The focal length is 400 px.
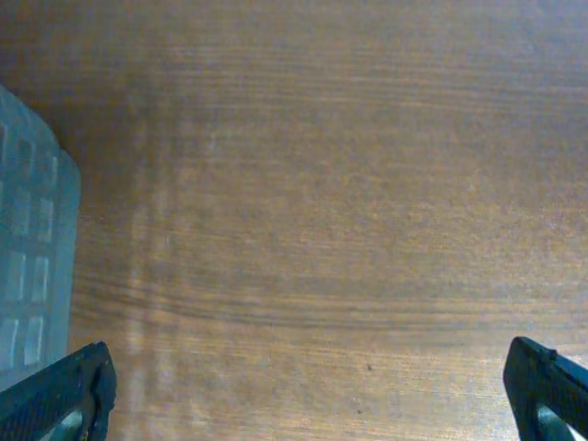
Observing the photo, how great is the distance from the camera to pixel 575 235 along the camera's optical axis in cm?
26.7

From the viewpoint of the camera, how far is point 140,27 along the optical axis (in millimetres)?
342

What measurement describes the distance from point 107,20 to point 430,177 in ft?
0.991

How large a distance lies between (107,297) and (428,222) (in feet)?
0.784

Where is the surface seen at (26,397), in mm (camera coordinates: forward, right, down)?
(72, -47, 31)

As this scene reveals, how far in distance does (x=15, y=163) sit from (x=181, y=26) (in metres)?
0.178

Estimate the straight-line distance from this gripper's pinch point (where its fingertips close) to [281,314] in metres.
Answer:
0.187

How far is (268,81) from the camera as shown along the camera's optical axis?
318mm

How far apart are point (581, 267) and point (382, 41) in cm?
22.4

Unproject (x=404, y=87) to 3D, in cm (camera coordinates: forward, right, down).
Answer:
(30.5, 8.6, -10.3)

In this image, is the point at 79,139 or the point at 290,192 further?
the point at 79,139

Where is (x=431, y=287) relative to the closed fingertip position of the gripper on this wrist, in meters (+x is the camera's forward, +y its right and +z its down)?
(0.176, 0.092, 0.012)

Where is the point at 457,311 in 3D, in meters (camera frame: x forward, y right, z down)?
(0.266, 0.112, 0.062)

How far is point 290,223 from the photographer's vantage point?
29.2cm

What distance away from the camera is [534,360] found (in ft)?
0.261

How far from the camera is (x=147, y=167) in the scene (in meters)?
0.314

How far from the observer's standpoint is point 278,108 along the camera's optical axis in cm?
31.3

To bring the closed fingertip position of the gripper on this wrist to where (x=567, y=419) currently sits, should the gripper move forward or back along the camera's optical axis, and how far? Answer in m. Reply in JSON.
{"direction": "back", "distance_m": 0.027}

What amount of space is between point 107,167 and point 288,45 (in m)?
0.174

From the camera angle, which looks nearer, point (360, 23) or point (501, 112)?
point (501, 112)

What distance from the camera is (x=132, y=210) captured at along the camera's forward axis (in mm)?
308

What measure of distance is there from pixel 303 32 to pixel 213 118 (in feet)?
0.335

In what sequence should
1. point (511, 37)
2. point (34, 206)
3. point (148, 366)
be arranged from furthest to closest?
point (511, 37), point (148, 366), point (34, 206)

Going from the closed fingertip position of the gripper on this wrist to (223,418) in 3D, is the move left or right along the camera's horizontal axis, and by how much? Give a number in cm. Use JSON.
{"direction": "left", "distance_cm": 5.1}

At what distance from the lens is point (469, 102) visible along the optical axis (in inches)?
11.67

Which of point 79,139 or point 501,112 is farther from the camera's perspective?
point 79,139

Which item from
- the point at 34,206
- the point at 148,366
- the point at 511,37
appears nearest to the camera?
the point at 34,206
